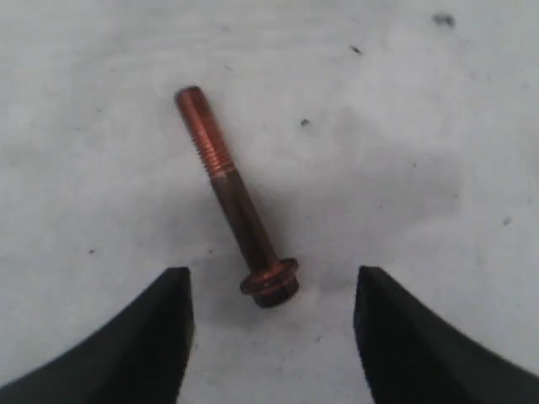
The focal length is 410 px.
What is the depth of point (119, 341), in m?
0.079
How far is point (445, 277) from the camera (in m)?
0.157
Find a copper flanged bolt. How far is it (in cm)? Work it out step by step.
Pixel: (272, 284)
Edge pixels: (211, 111), (279, 304)
Size in pixels = sqrt((279 - 211)^2 + (304 - 111)^2) = 205 px
Actual size: about 6.6 cm
Depth = focal length * actual size / size in pixels = 410 * 6.6 / 205 = 13.2 cm
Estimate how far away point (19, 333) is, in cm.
13.0
